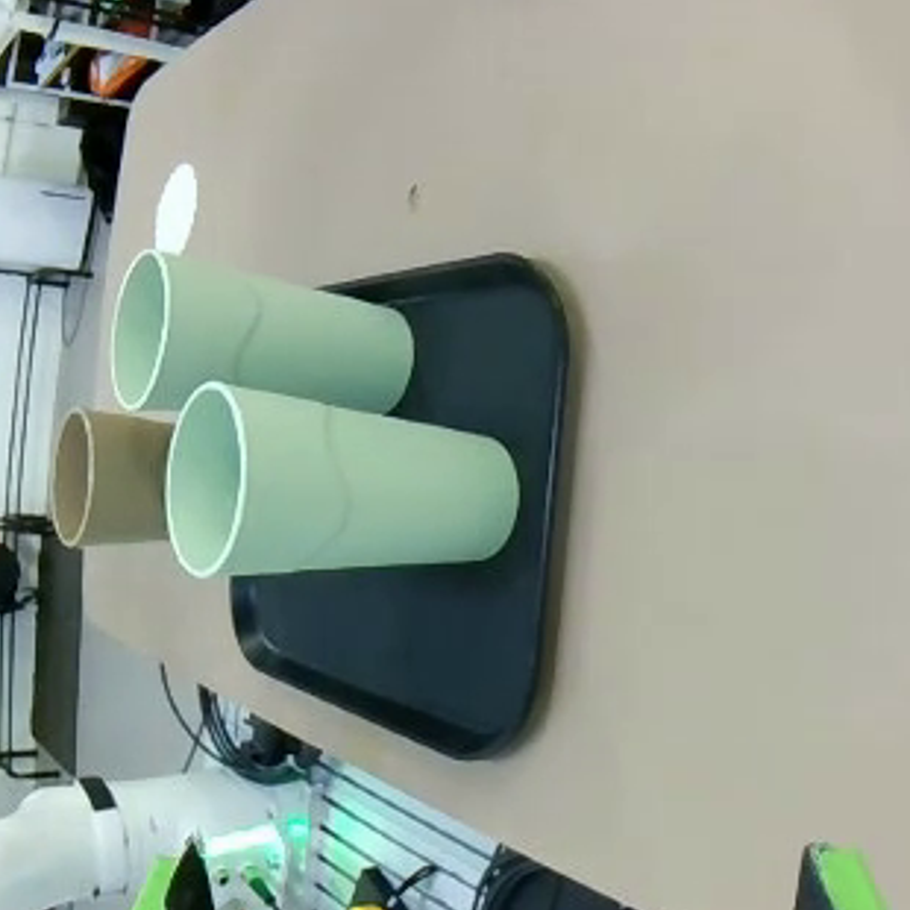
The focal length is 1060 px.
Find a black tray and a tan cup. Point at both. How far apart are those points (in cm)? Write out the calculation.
Black tray: at (427, 650), depth ≈ 59.9 cm
Tan cup: at (113, 453), depth ≈ 60.1 cm
Difference in the image plane ≈ 22.0 cm
Depth difference = 60.1 − 59.9 = 0.2 cm
Total distance = √(difference in the image plane² + depth difference²) = √(22.0² + 0.2²) = 22.0 cm
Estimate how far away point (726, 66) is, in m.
0.428
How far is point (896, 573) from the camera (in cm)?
37.1
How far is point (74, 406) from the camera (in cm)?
403.2
